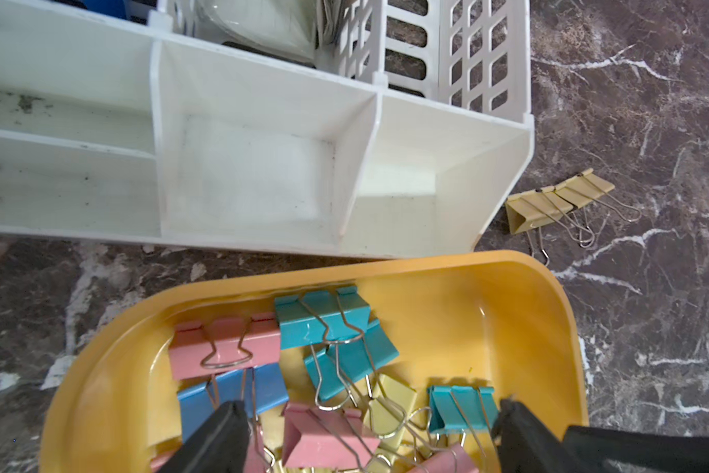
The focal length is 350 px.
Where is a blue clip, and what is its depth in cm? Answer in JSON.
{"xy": [477, 403], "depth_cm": 23.2}
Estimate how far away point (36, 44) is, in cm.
12.0
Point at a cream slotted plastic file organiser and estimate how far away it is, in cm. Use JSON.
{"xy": [73, 123], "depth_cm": 16.6}
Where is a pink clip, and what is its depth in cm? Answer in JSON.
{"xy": [319, 433], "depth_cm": 17.0}
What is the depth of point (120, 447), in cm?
15.3
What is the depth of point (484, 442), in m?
0.239
